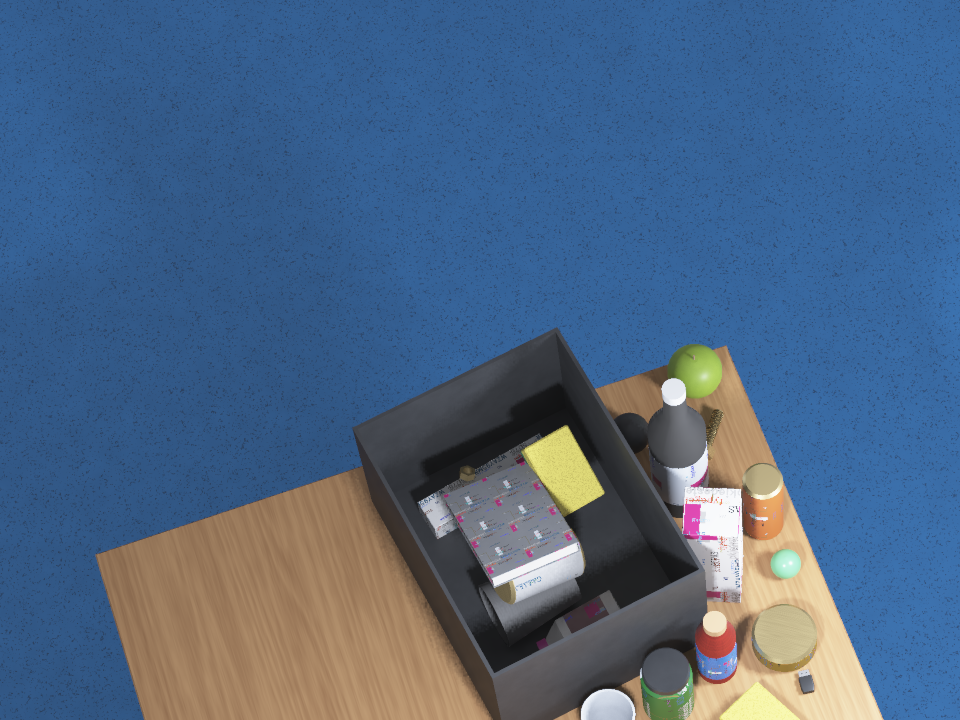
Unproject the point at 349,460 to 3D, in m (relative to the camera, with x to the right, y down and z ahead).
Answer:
(-0.218, 0.168, 5.389)

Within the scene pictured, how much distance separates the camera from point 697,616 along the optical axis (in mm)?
4144

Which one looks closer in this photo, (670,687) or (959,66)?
(670,687)

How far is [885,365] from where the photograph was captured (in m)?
5.385

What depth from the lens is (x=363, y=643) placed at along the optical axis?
426.9 centimetres

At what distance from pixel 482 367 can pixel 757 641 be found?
50.4 centimetres

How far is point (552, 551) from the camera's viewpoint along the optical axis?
4084 millimetres

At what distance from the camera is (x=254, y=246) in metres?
5.601

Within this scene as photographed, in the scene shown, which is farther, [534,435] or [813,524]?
[813,524]

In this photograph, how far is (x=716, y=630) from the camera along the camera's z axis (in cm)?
407.8

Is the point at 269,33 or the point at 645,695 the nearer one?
the point at 645,695

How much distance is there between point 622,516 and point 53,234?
1.682 m

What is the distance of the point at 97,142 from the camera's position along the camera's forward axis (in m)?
5.731

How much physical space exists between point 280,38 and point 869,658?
1.584 m

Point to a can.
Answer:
[763,501]

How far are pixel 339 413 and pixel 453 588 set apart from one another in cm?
117.8

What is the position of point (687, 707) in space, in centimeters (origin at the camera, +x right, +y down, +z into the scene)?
(26.7, 44.7, 414.5)

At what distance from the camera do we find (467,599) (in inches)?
168.60

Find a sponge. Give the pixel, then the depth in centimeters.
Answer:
(563, 470), 419.9 centimeters
